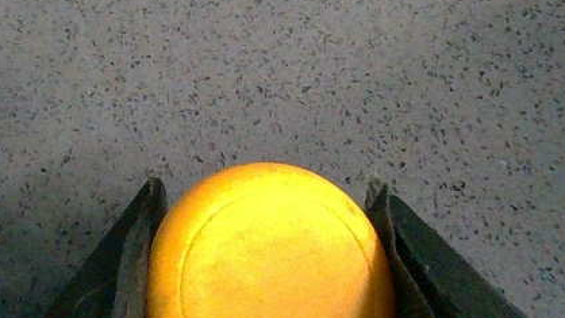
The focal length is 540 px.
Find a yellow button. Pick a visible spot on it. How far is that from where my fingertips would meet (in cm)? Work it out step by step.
Where the fingertips would meet: at (259, 199), depth: about 10.2 cm
Yellow button: at (271, 301), depth: about 7.7 cm
Forward = object depth - fingertip depth = 7.7 - 10.2 = -2.5 cm
Right of the fingertips: about 0.0 cm
Down from the fingertips: about 1.0 cm
Total distance = sqrt(forward^2 + right^2 + down^2) = sqrt((-2.5)^2 + 0.0^2 + 1.0^2) = 2.7 cm
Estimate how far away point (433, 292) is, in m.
0.073
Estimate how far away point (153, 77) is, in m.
0.199
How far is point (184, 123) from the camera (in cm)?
18.9
